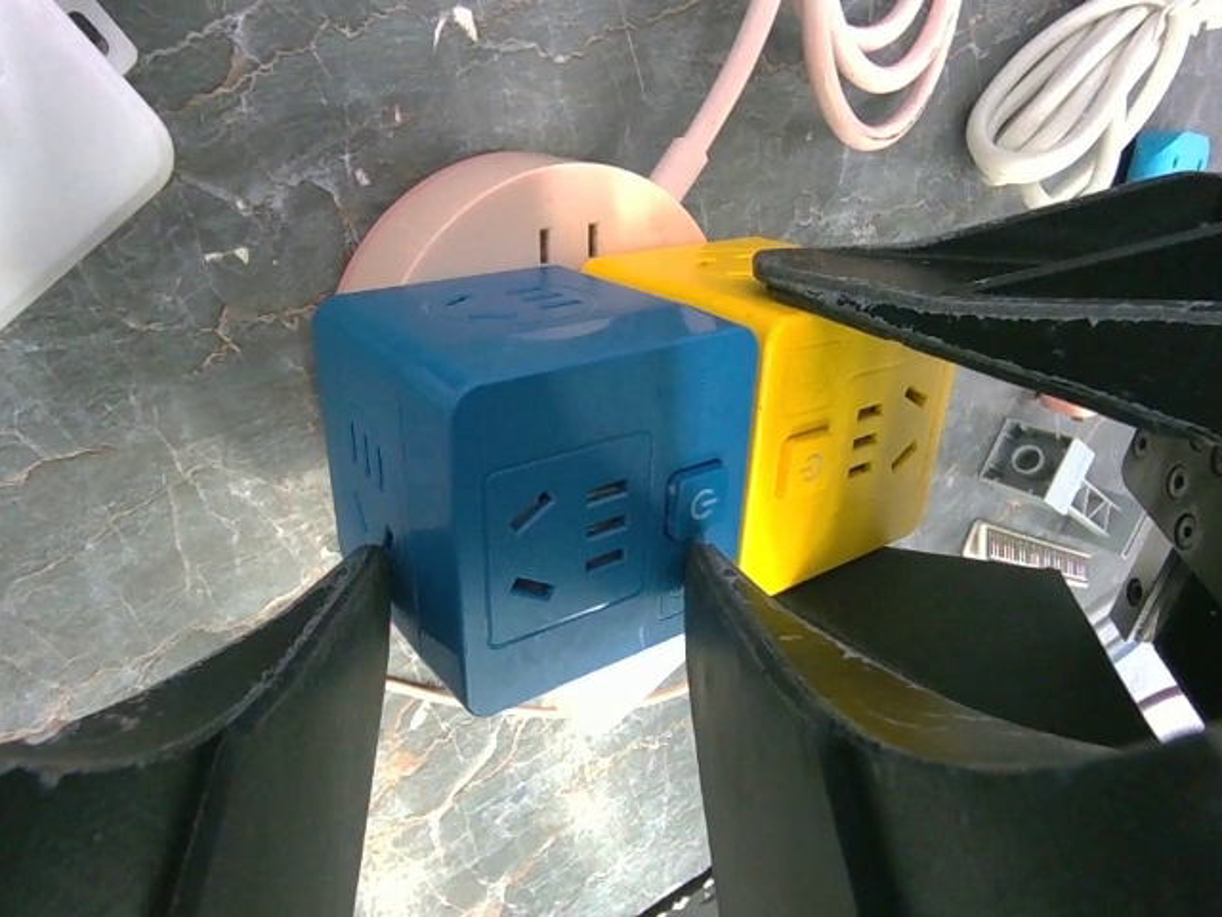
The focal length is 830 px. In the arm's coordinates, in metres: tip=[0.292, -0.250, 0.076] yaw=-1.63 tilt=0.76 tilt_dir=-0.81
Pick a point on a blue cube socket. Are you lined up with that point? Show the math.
Blue cube socket: at (545, 480)
Spot straight below the gripper: (535, 564)
Gap right in the image ≈ -0.008 m
Gap up in the image ≈ 0.024 m
Image right, in the arm's axes = (cos(yaw), sin(yaw)) = (cos(-1.63), sin(-1.63)) = (-0.059, -0.998)
Image up, in the arm's axes = (-sin(yaw), cos(yaw)) = (0.998, -0.059)
Move = gap right · image right + gap up · image up = -0.008 · (-0.059, -0.998) + 0.024 · (0.998, -0.059) = (0.024, 0.007) m
New position = tip + move = (0.292, -0.250) + (0.024, 0.007) = (0.316, -0.243) m
Distance to move = √(0.024² + 0.007²) = 0.025 m
Lined up (within 0.02 m)? 0.025 ≥ 0.02, so no
